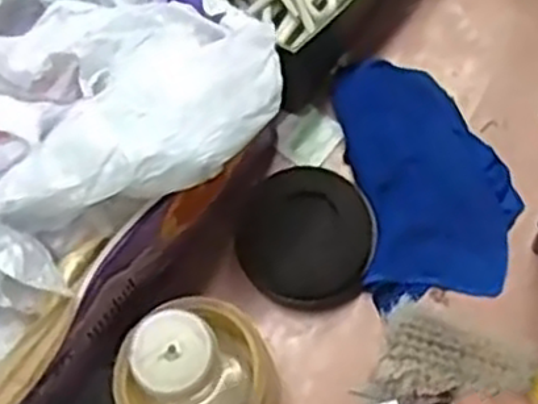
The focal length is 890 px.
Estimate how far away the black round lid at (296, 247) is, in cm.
59.7
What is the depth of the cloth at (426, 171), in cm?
62.9
